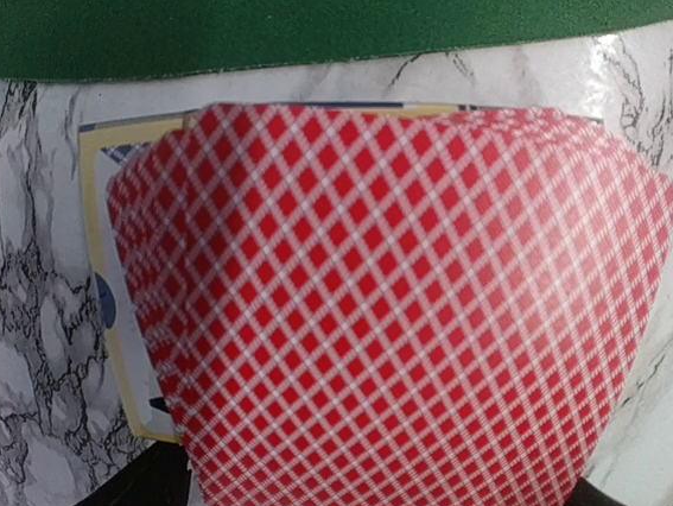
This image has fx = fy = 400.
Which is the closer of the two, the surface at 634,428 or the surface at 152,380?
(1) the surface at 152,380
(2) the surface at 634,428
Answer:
(1)
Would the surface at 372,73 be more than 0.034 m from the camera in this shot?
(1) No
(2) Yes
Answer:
(2)
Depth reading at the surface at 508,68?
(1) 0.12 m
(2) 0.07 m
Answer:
(2)
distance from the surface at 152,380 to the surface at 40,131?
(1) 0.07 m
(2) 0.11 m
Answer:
(1)
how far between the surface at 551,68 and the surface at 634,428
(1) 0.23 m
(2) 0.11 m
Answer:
(2)
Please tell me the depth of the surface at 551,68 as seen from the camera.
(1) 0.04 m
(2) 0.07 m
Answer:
(2)
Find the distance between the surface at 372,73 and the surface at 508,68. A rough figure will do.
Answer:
0.03 m
